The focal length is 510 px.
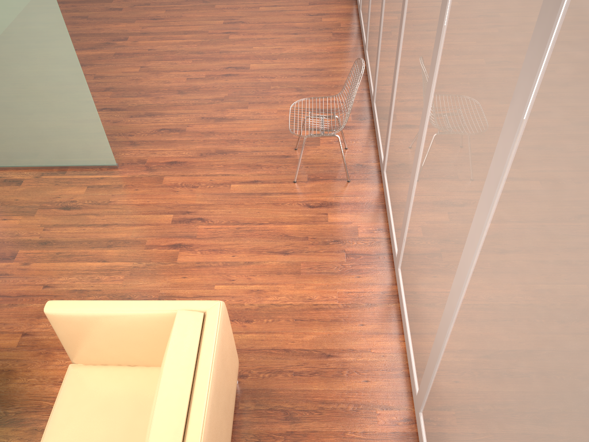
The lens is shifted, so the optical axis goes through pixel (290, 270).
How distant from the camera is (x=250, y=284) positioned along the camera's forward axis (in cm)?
350

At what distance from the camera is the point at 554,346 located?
119 centimetres

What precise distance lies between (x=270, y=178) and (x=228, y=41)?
258 centimetres

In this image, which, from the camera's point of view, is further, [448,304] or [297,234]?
[297,234]

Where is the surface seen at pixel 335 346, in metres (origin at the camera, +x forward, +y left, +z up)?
(3.15, -0.28, -0.47)

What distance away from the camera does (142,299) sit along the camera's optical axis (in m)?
3.45

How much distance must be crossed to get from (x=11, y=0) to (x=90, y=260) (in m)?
1.80

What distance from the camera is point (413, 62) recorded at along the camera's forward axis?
2870mm

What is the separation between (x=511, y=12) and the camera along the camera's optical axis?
145 cm

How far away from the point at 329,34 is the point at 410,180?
373cm

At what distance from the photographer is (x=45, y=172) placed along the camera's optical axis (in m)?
4.40

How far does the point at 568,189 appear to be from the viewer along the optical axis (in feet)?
3.69

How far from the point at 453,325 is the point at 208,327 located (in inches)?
41.9

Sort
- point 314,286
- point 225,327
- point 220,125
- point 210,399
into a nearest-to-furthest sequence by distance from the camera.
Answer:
point 210,399, point 225,327, point 314,286, point 220,125

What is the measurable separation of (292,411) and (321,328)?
0.59 meters

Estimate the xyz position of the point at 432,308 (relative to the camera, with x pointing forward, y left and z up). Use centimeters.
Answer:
(242, -68, -18)

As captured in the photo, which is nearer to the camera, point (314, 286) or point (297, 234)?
point (314, 286)

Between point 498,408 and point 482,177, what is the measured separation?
0.75 m

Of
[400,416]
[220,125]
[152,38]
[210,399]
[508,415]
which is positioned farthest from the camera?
[152,38]

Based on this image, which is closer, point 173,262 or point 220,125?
point 173,262

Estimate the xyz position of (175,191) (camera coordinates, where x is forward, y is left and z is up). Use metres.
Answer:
(4.18, 0.95, 0.65)

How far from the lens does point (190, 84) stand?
529cm

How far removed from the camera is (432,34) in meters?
2.40
